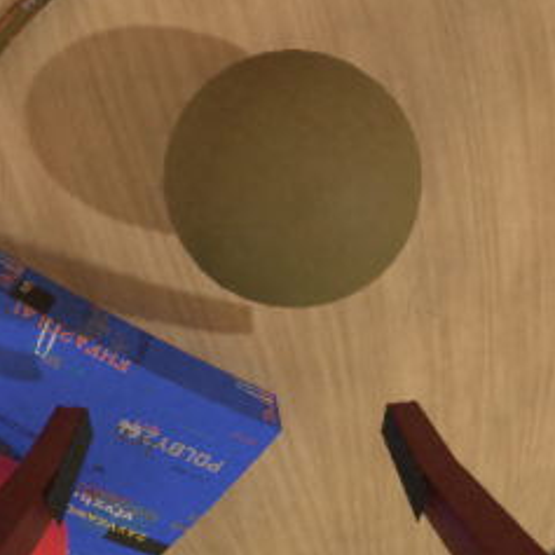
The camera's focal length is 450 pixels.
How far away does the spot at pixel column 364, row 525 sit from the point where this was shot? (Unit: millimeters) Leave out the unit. 230
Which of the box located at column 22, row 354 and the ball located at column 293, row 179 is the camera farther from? box
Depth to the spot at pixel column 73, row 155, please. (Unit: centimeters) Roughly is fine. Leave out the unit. 14
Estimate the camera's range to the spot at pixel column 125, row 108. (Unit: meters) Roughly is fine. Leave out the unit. 0.13
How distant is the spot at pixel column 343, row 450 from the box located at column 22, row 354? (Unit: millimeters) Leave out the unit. 146
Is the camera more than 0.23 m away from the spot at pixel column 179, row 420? No
